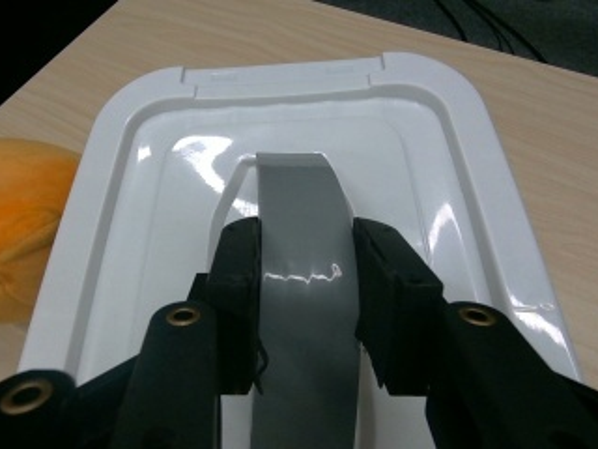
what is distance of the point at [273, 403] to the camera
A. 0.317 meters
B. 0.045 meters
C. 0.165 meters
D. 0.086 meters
D. 0.086 meters
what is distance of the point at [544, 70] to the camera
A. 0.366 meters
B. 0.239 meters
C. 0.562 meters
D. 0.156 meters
A. 0.366 meters
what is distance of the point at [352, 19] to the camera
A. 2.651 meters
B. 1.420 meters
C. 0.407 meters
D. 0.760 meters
C. 0.407 meters
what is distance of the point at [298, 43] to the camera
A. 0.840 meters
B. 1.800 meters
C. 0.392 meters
C. 0.392 meters
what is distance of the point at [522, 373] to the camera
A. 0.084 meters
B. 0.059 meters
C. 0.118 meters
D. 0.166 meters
B. 0.059 meters
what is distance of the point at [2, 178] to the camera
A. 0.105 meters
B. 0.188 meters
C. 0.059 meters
B. 0.188 meters
